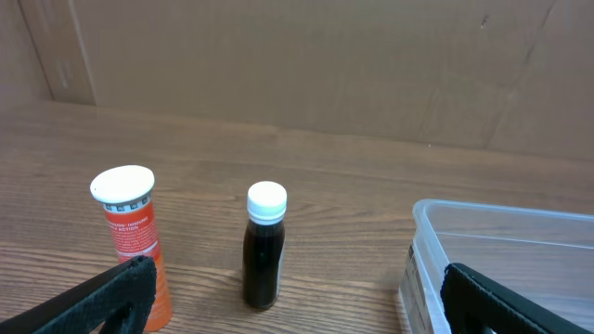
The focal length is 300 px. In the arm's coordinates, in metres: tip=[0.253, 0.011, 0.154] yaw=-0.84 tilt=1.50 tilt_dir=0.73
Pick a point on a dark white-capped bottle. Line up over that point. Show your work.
Dark white-capped bottle: pixel (266, 194)
Going straight down, the gripper lands: below the picture
Error right in the picture ≈ -0.017 m
Error up in the picture ≈ 0.117 m
Picture right, in the arm's axes = (cos(yaw), sin(yaw)) = (cos(-0.84), sin(-0.84)) = (0.667, -0.745)
Picture up, in the arm's axes = (-sin(yaw), cos(yaw)) = (0.745, 0.667)
Move = error right × picture right + error up × picture up = -0.017 × (0.667, -0.745) + 0.117 × (0.745, 0.667) = (0.076, 0.091) m
New position = tip + move = (0.253, 0.011) + (0.076, 0.091) = (0.329, 0.102) m
Length of the move = √(0.076² + 0.091²) = 0.119 m
Lined up already (within 0.02 m)? 0.119 ≥ 0.02, so no
